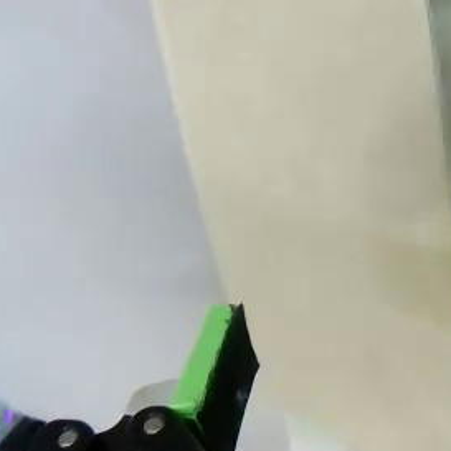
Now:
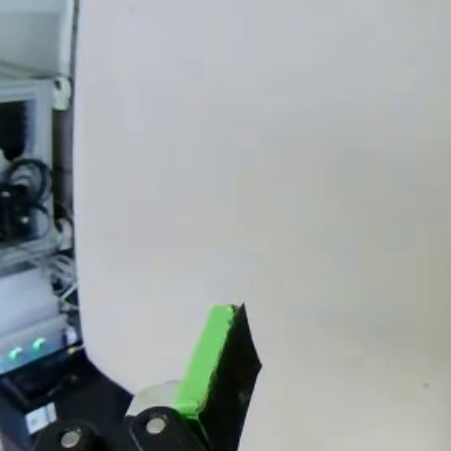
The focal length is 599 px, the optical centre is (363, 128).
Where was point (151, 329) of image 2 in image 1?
[30, 352]
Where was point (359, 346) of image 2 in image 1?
[183, 298]
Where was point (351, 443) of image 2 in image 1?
hidden
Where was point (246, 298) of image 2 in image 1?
[81, 290]
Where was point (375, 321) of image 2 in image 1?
[185, 269]
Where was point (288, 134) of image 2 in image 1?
[47, 125]
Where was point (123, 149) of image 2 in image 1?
out of view
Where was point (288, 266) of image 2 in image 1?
[97, 247]
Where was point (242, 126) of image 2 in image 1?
[12, 133]
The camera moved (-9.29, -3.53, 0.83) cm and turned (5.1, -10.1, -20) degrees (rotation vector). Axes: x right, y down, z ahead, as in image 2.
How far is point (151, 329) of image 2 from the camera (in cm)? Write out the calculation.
Same point in image 1: (30, 352)
Lens distortion: too large to triangulate
Depth ~ 50.3 cm
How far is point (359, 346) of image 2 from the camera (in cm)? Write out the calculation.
Same point in image 1: (183, 298)
Lens distortion: too large to triangulate
Depth ~ 39.8 cm
